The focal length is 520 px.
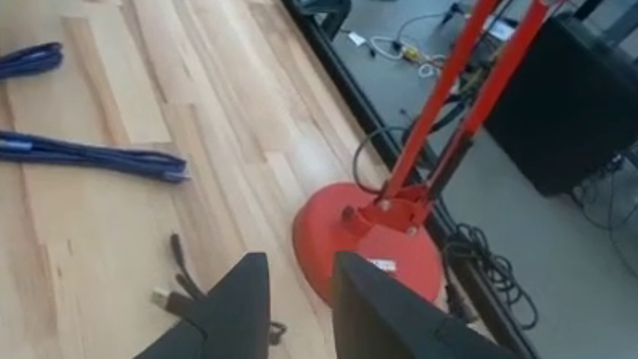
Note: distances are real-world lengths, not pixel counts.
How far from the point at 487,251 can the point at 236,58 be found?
1.152 ft

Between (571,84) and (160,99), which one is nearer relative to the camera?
(160,99)

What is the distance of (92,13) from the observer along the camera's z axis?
540mm

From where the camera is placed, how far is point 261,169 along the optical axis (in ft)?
1.695

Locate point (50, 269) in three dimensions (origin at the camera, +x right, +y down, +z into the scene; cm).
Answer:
(-19.0, 6.4, 34.8)

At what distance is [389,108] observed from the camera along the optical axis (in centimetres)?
244.3

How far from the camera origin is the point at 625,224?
2.772 metres

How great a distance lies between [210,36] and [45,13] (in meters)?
0.186

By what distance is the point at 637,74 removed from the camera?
2354 mm

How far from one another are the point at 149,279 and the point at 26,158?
138mm

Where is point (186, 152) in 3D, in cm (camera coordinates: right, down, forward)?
(-12.6, -2.6, 48.2)

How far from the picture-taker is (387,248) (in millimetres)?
490

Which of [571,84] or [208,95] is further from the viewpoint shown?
[571,84]

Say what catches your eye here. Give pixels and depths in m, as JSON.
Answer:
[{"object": "red lamp", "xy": [390, 239], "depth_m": 0.500}]

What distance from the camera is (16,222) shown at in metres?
0.356

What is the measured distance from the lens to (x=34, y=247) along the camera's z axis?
0.352 m

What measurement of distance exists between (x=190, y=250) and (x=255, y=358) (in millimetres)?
362

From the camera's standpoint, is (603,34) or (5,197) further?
(603,34)
